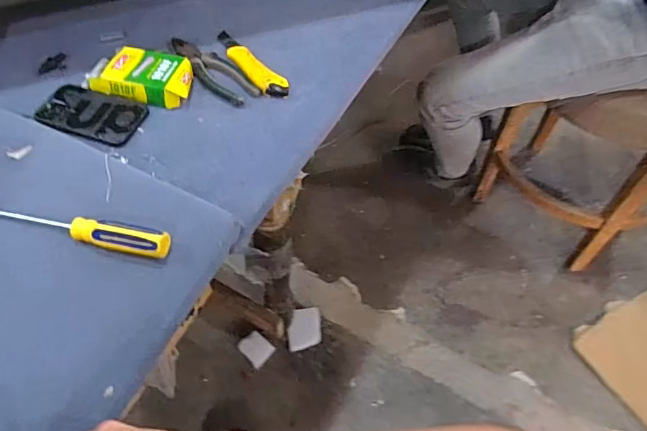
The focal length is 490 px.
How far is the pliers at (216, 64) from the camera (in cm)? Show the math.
Opposite edges: (173, 37), (259, 96)
True span parallel to the image plane ≈ 15.9 cm
Span in the image = sqrt((259 - 173)^2 + (96 - 37)^2) = 104 px
Depth = focal length * true span / span in the image = 490 * 15.9 / 104 = 74.9 cm
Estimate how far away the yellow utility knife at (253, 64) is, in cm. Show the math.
Opposite edges: (217, 38), (287, 96)
True span parallel to the image plane ≈ 13.9 cm
Span in the image = sqrt((287 - 217)^2 + (96 - 38)^2) = 91 px
Depth = focal length * true span / span in the image = 490 * 13.9 / 91 = 74.8 cm
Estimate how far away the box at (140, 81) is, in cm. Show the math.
Opposite edges: (89, 75), (189, 97)
True span parallel to the image plane ≈ 15.3 cm
Span in the image = sqrt((189 - 89)^2 + (97 - 75)^2) = 102 px
Depth = focal length * true span / span in the image = 490 * 15.3 / 102 = 73.5 cm
